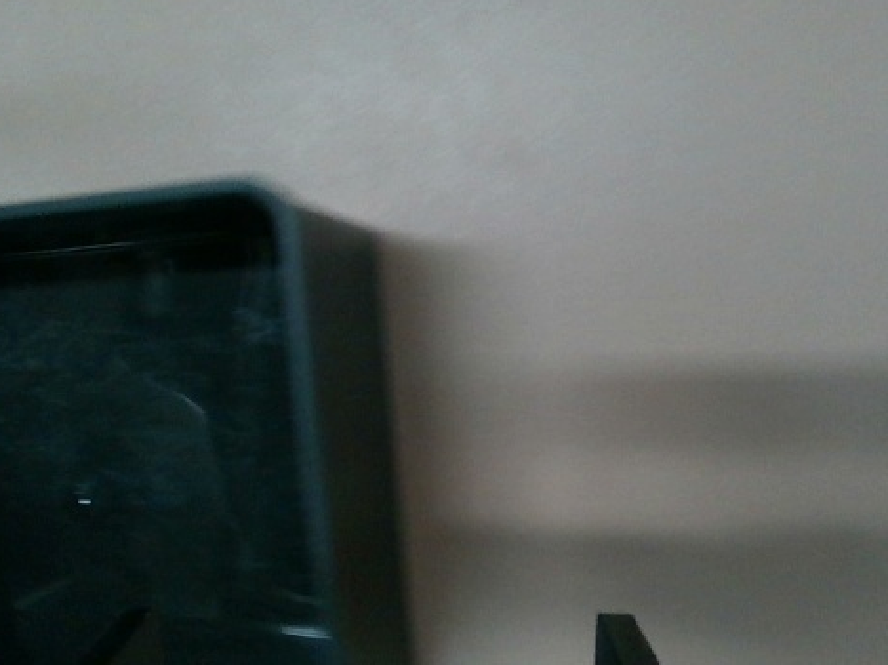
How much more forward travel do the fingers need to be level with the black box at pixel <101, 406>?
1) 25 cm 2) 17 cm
2)

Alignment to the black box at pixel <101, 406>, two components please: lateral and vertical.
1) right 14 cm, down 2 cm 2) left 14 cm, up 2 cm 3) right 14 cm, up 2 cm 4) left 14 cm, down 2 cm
2)

